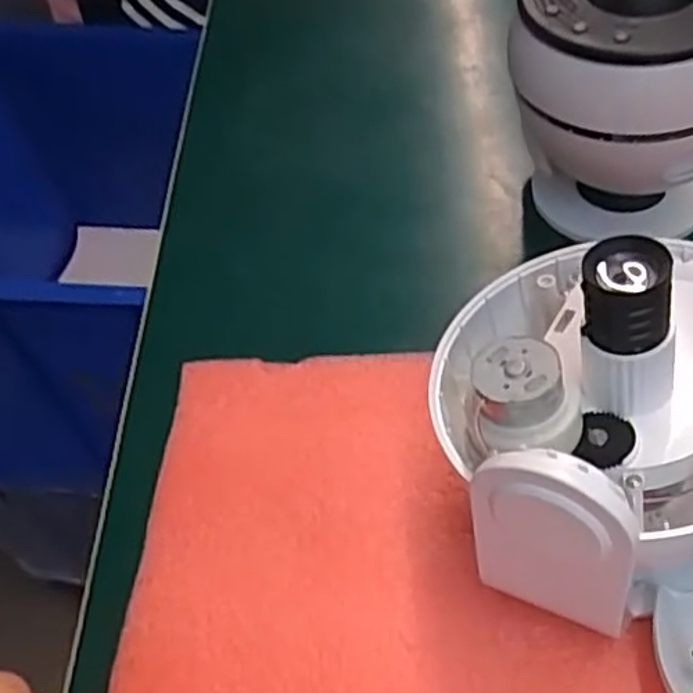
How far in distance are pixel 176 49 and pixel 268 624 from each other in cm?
81.4

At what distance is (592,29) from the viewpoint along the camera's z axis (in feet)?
1.048

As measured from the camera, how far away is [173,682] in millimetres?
258

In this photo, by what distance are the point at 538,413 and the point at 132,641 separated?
0.536 ft

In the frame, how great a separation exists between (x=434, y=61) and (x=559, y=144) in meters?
0.201

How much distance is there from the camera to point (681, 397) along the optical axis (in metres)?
0.223

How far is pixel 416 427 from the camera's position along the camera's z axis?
315mm

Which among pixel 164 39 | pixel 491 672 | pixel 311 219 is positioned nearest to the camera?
pixel 491 672

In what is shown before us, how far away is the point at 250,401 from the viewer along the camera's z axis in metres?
0.339

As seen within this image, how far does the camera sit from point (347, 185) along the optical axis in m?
0.467

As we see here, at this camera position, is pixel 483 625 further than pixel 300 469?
No

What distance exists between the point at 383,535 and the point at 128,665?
0.092 m

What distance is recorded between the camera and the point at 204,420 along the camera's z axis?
33.6 cm

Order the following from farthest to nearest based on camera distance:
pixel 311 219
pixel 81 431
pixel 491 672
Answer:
pixel 81 431 → pixel 311 219 → pixel 491 672

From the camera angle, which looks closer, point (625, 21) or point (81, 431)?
point (625, 21)

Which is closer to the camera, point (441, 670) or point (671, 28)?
point (441, 670)

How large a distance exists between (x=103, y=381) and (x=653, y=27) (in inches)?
23.21

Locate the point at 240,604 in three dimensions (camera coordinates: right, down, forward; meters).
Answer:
(-0.034, 0.088, 0.271)

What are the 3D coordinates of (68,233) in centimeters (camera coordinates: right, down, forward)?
(-34.6, -13.7, 116.5)

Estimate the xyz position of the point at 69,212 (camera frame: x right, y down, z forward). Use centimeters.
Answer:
(-33.6, -16.1, 114.1)

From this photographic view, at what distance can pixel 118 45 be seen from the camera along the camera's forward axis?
99.1 centimetres

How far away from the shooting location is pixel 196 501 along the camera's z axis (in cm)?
30.7

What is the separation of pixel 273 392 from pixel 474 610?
12.9cm
